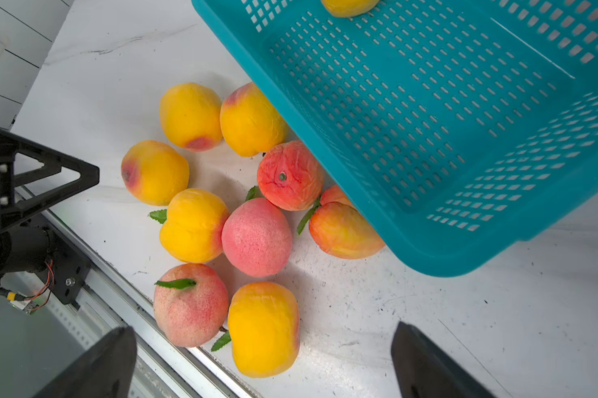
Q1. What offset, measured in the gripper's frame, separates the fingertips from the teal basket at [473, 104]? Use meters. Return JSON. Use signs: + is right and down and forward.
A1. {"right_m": 0.212, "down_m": -0.035, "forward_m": 0.224}

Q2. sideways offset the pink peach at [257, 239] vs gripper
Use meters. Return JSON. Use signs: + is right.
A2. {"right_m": -0.008}

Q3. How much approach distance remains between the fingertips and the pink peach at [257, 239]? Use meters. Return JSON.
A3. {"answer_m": 0.151}

